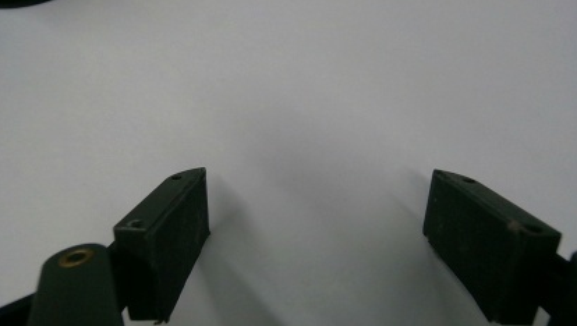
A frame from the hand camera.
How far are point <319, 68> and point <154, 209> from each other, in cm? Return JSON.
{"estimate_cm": 10.1}
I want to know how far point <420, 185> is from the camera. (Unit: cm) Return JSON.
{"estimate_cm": 11.1}
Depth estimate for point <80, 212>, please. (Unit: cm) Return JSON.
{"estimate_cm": 10.8}
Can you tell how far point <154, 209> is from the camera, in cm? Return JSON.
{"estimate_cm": 6.5}
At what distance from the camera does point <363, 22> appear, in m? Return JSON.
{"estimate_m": 0.154}
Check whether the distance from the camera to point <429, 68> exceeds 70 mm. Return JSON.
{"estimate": true}
